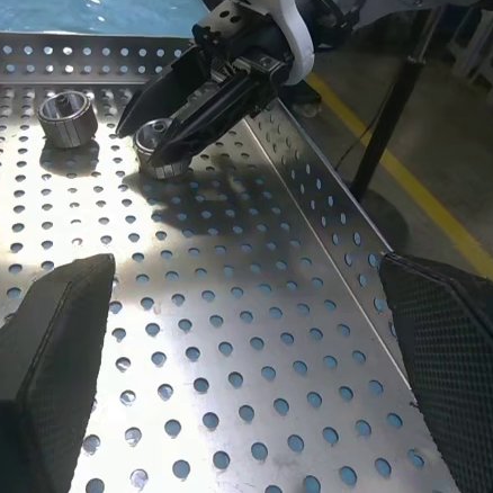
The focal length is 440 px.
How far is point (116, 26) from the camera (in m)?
0.46
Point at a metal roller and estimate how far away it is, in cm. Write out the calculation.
Position in the image: (66, 115)
Edges: (59, 93), (76, 145)
Span in pixels = √((76 - 59)² + (145 - 93)²) = 55 px
True span ≈ 3.7 cm
Depth = focal length · true span / span in pixels = 440 · 3.7 / 55 = 29.6 cm
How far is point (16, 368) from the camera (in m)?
0.06
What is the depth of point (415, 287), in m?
0.09
